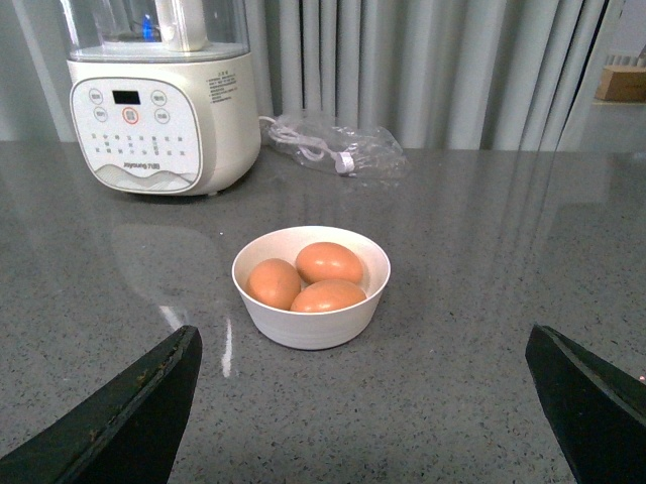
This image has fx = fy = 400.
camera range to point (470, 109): 68.7 cm.
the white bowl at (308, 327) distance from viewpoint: 26.3 cm.
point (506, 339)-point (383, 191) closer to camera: Point (506, 339).
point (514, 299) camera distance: 33.9 cm.
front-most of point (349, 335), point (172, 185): Point (349, 335).
